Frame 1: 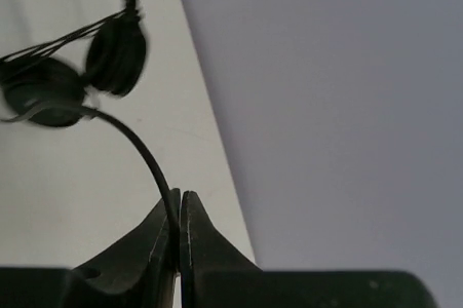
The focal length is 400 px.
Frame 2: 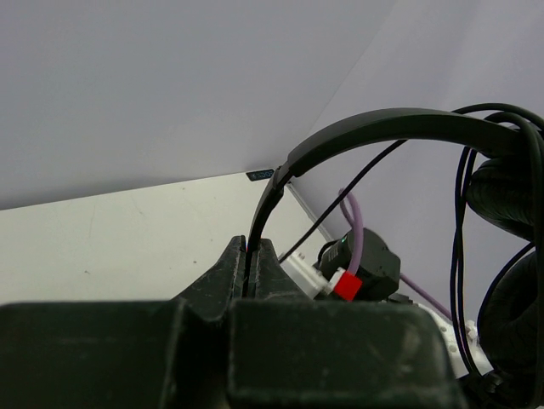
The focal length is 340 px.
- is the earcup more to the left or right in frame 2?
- Right.
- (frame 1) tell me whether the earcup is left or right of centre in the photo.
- Left.
